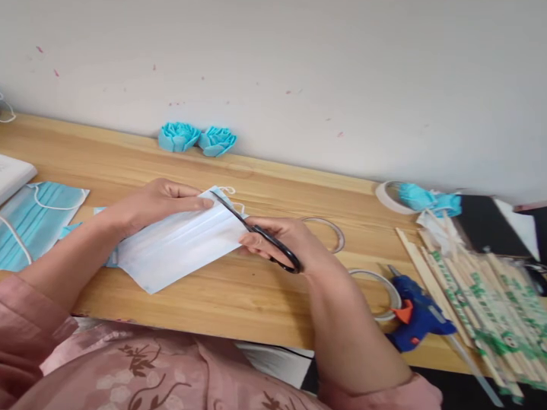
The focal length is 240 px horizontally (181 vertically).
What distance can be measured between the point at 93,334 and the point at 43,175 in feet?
1.206

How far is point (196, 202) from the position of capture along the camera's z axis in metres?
0.239

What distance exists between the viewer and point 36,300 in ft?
0.488

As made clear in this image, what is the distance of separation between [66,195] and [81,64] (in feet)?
0.782

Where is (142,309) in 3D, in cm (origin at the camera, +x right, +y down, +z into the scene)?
(-14.8, 16.5, 23.9)

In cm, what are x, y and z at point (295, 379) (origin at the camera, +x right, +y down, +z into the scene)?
(4.5, 42.9, 44.8)

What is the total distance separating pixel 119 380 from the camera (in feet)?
0.453

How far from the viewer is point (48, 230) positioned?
0.231 meters

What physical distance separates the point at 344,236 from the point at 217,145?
0.283 metres

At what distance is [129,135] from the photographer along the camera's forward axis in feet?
1.253

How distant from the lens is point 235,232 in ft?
0.914

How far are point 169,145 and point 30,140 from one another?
0.752 ft

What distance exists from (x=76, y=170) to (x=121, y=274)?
0.225m

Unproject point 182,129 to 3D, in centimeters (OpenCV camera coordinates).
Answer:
(-14.7, -16.9, 39.3)

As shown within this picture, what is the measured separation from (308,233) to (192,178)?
0.709 ft

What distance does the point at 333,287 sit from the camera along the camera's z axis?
284 millimetres

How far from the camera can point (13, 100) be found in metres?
0.289

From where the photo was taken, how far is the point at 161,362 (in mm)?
177
